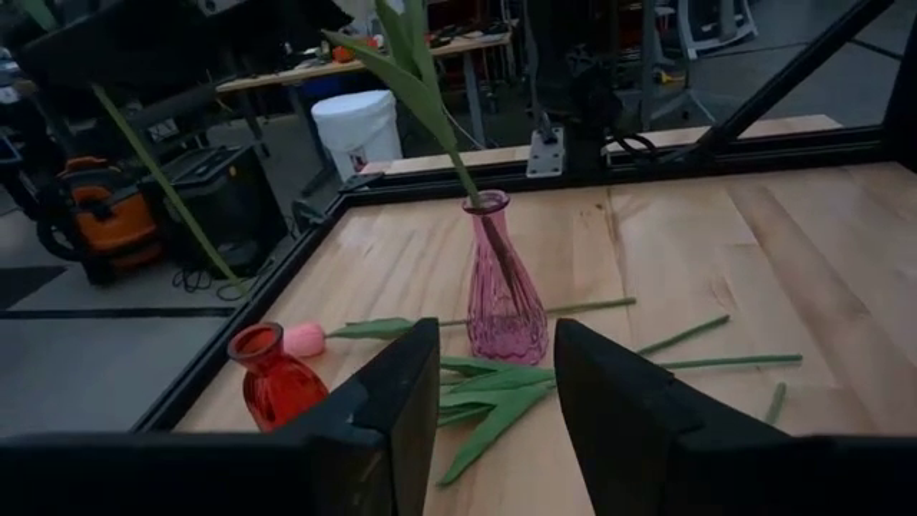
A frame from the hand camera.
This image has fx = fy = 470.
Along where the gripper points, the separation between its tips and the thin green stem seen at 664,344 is 24 centimetres.
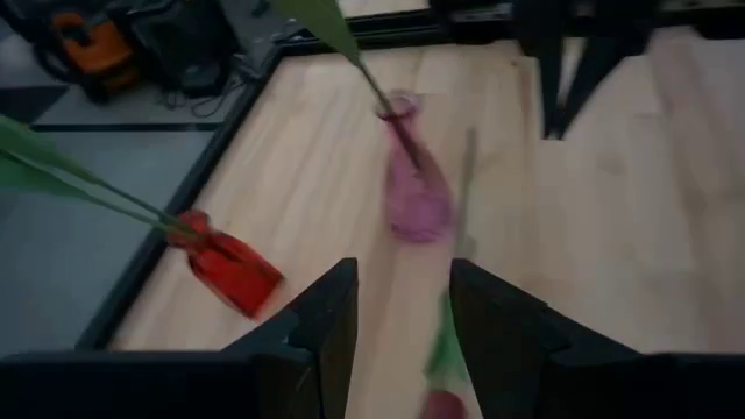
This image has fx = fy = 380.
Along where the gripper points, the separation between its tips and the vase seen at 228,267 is 19 centimetres.
